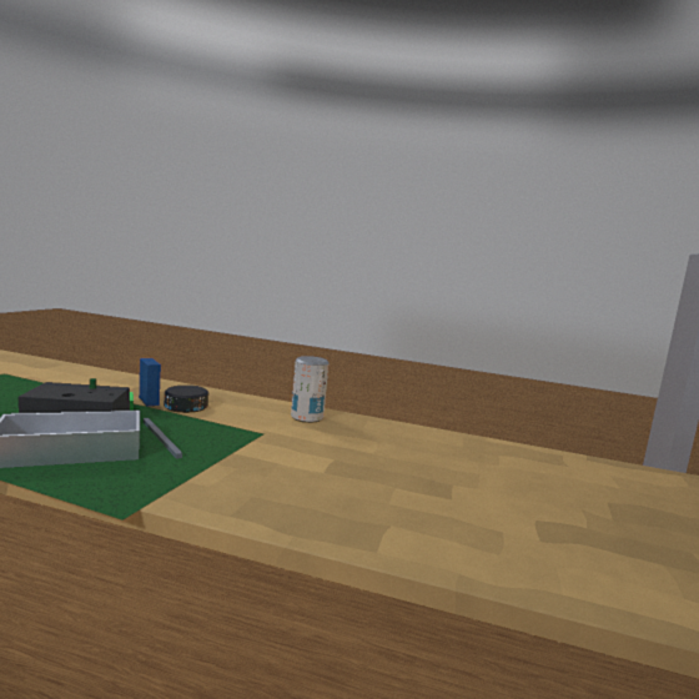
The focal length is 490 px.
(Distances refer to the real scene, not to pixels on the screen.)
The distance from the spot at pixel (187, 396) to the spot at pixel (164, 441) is 0.169 m.
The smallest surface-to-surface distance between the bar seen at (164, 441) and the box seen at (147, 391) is 0.089 m.
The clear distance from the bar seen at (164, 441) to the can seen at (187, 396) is 0.069 m.
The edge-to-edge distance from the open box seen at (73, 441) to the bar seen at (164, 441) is 0.026 m.
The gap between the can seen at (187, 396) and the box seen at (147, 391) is 0.008 m.
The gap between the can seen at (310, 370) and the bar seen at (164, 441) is 0.254 m.
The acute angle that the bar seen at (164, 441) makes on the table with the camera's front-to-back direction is 39 degrees.
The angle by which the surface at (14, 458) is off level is 90 degrees.
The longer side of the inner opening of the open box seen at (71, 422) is 0.179 m.
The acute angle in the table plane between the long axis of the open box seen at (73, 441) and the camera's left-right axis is 23 degrees.
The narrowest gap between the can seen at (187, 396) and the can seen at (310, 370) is 0.168 m.
